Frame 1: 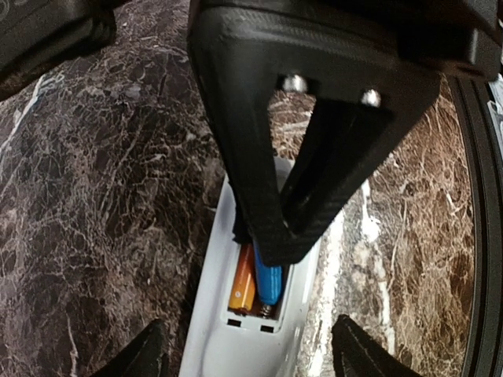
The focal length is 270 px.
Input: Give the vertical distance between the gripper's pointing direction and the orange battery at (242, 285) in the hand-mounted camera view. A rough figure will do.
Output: Up by 0.01 m
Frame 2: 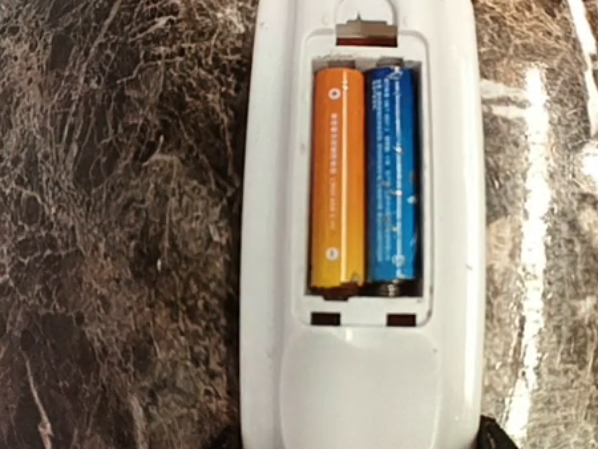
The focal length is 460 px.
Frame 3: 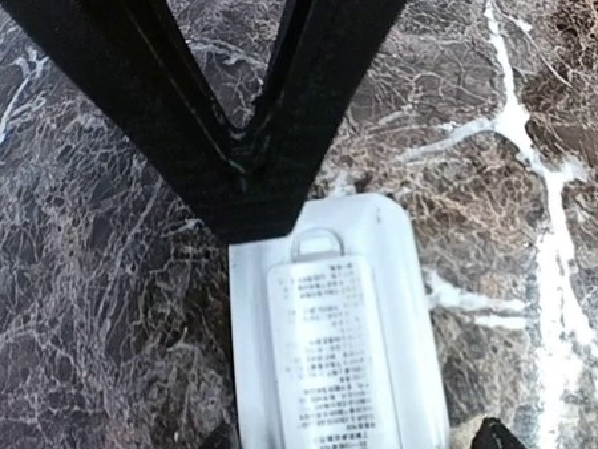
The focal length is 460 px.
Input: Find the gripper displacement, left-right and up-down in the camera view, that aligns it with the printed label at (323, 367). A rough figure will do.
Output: Left by 0.01 m; up by 0.02 m
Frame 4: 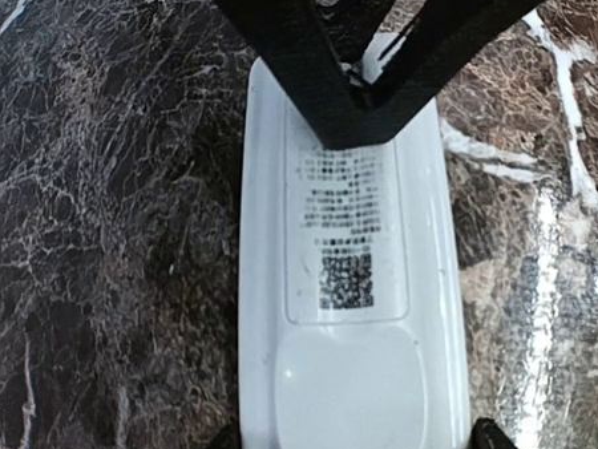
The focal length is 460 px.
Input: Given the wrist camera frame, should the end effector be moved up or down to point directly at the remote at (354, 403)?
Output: Up
